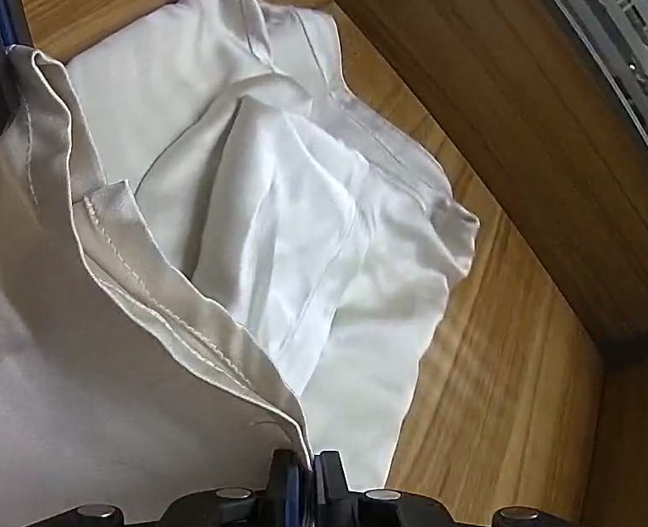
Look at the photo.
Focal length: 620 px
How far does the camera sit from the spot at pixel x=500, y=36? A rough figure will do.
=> approximately 17 in
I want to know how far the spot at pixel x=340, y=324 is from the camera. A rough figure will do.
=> approximately 13 in
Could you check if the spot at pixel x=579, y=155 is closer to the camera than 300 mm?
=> no
